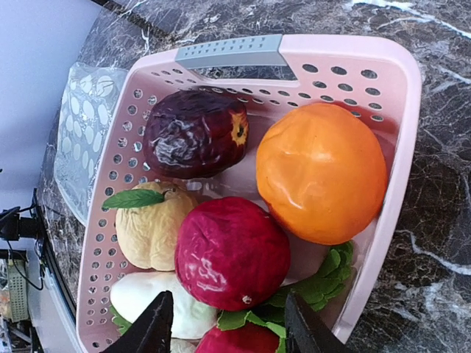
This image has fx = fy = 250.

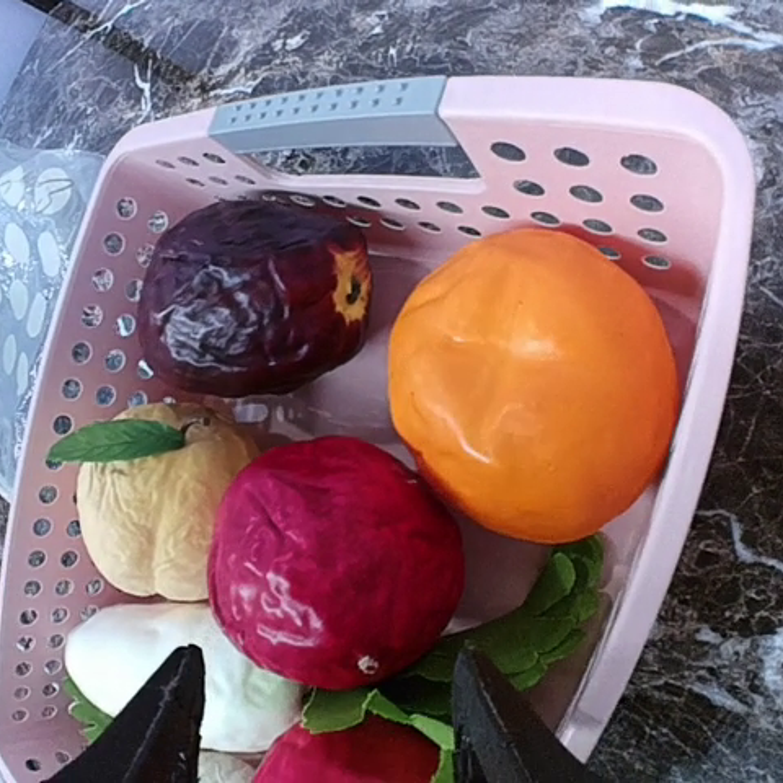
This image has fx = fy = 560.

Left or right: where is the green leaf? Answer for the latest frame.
Left
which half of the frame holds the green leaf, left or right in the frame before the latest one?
Left
